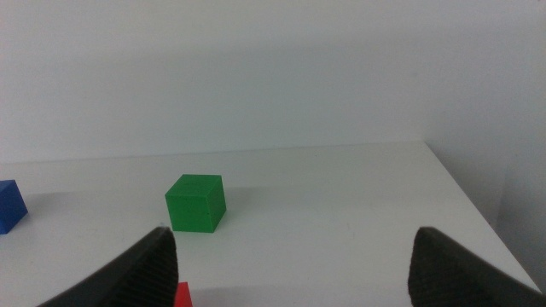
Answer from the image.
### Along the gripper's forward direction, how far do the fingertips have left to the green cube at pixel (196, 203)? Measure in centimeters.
Approx. 29.6 cm

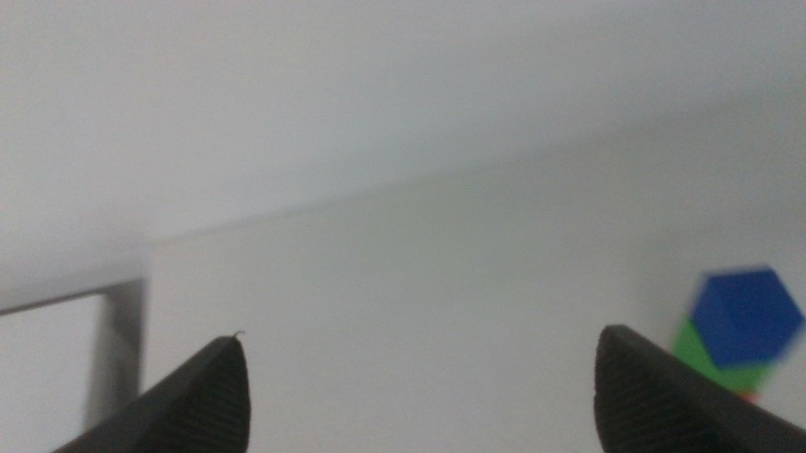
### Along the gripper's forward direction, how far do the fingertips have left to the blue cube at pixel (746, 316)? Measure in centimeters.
Approx. 25.8 cm

